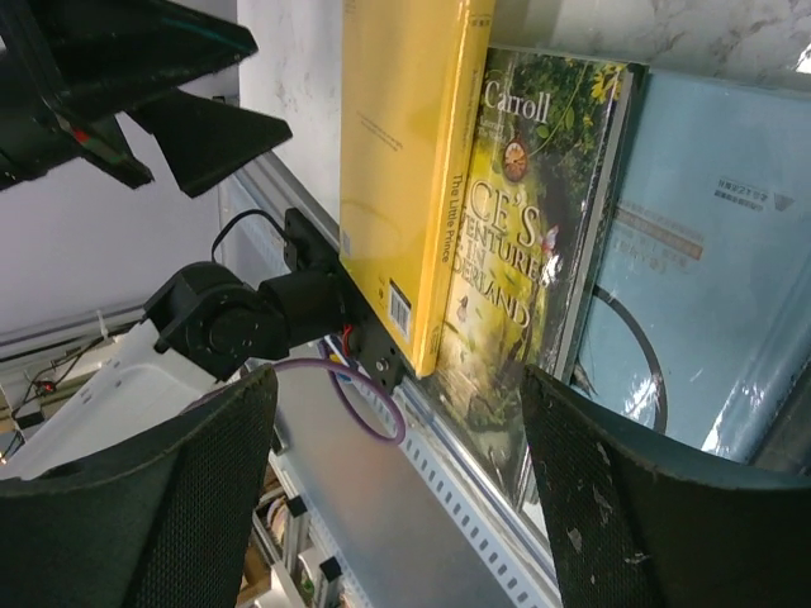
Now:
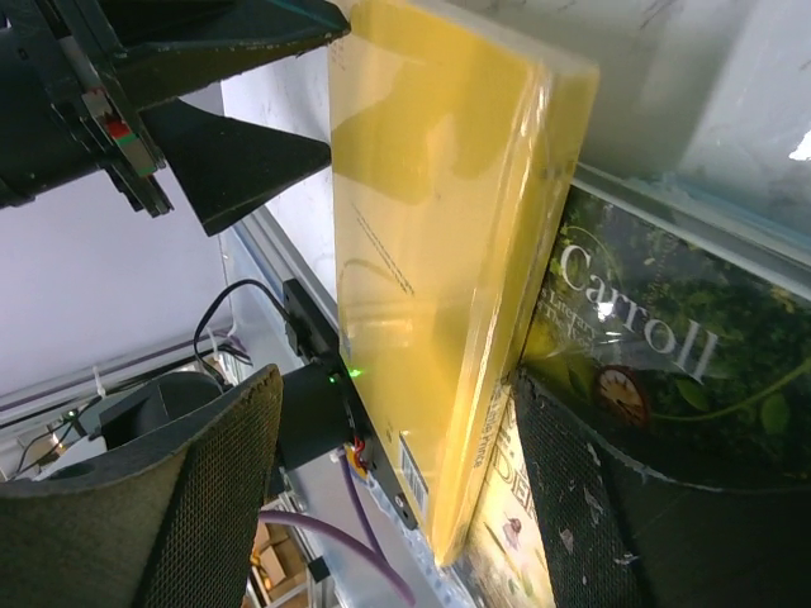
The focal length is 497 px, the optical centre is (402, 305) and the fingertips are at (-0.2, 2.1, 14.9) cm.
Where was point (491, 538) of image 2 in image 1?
[449, 330]
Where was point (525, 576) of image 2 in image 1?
[470, 338]
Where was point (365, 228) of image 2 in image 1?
[365, 123]
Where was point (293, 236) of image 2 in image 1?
[296, 169]
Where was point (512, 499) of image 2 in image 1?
[463, 283]
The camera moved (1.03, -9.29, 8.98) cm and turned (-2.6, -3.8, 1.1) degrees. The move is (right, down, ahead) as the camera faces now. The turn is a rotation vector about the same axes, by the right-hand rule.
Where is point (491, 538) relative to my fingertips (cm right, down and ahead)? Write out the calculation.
Match in image 1: (449, 330)
Lens distortion: small
With the camera's turn undone = (449, 330) rotated by (2.6, 3.8, -1.1) degrees = (483, 306)
Disparity in y = 306 - 538 = -232 px
Pixels from centre = 306 - 305 = 1 px
Depth = (focal length * move down - pixels from centre * move ahead) / disparity = (497 * (-9.29) - 1 * 8.98) / (-232) = (-4617.13 - 8.98) / (-232) = -4626.11 / (-232) = 19.9 cm
Right of the camera = (x - centre x) * depth / focal length = (491 - 402) * 19.9 / 497 = 3.6 cm
Down from the camera = (y - centre y) * depth / focal length = (538 - 305) * 19.9 / 497 = 9.3 cm
Offset = (right, down, depth) - fingertips = (3.6, 9.3, 19.9) - (-0.2, 2.1, 14.9) = (3.8, 7.2, 5.0) cm
Would closing now pinch that exact spot? no
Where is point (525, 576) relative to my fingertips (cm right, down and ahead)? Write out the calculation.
Match in image 1: (470, 338)
Lens distortion: small
With the camera's turn undone = (470, 338) rotated by (2.6, 3.8, -1.1) degrees = (504, 314)
Disparity in y = 314 - 576 = -262 px
Pixels from centre = 314 - 305 = 9 px
Depth = (focal length * move down - pixels from centre * move ahead) / disparity = (497 * (-9.29) - 9 * 8.98) / (-262) = (-4617.13 - 80.82) / (-262) = -4697.95 / (-262) = 17.9 cm
Right of the camera ≈ 4.5 cm
Down from the camera ≈ 9.9 cm
Offset = (right, down, depth) - fingertips = (4.5, 9.9, 17.9) - (-0.2, 2.1, 14.9) = (4.7, 7.8, 3.0) cm
Would closing now pinch that exact spot? no
